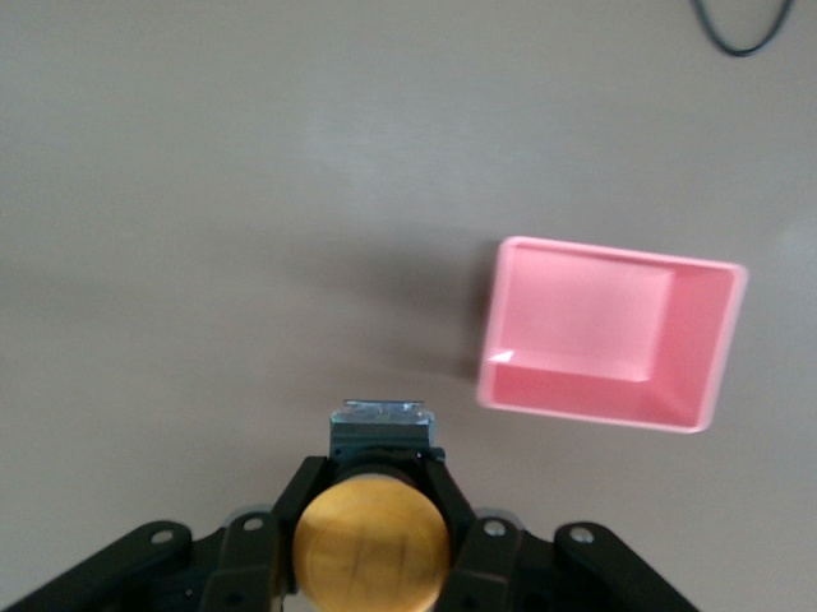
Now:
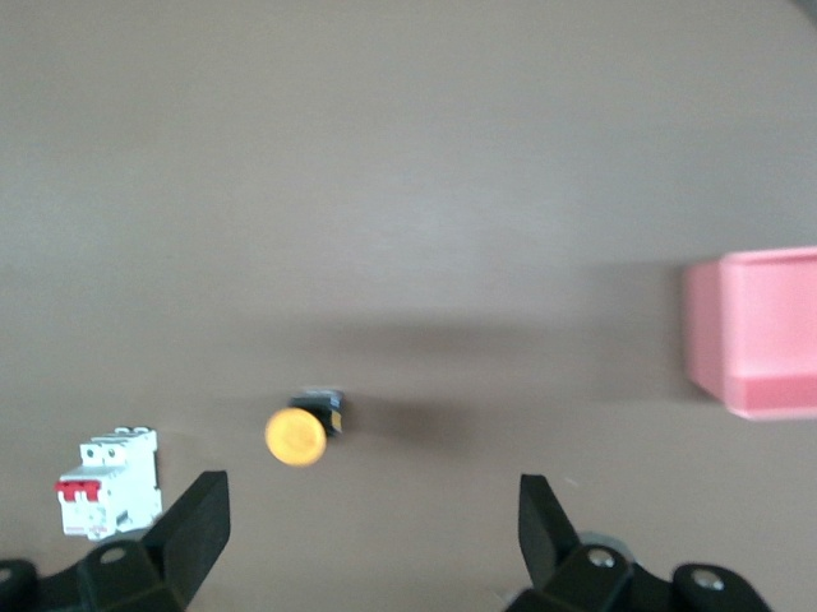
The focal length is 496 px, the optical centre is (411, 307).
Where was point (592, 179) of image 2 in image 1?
[417, 125]
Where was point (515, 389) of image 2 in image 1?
[299, 334]
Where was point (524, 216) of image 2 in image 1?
[337, 151]
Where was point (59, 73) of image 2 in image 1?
out of view
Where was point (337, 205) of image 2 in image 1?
[136, 98]
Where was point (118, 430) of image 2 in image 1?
out of view
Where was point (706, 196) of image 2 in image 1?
[534, 170]
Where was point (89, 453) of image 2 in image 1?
out of view
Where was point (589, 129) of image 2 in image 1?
[423, 67]
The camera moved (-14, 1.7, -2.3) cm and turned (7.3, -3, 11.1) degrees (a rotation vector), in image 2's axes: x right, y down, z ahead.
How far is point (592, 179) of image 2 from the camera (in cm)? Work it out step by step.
Match in image 1: (417, 125)
Lens distortion: small
Corrected for the turn = (417, 125) rotated by (-7.3, 3, -11.1) degrees = (414, 193)
Parallax in x = 414 − 592 = -178 px
Pixels from centre = 414 − 411 = 3 px
Depth = (focal length × move right − pixels from centre × move ahead) ÷ parallax = (496 × (-14) − 3 × (-2.3)) ÷ (-178) = (-6944 − (-6.9)) ÷ (-178) = -6937.1 ÷ (-178) = 39.0 cm
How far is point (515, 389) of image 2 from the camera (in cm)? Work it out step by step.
Match in image 1: (299, 334)
Lens distortion: small
Corrected for the turn = (299, 334) rotated by (-7.3, 3, -11.1) degrees = (338, 416)
Parallax in x = 338 − 515 = -177 px
Pixels from centre = 338 − 411 = -73 px
Depth = (focal length × move right − pixels from centre × move ahead) ÷ parallax = (496 × (-14) − (-73) × (-2.3)) ÷ (-177) = (-6944 − 167.9) ÷ (-177) = -7111.9 ÷ (-177) = 40.2 cm
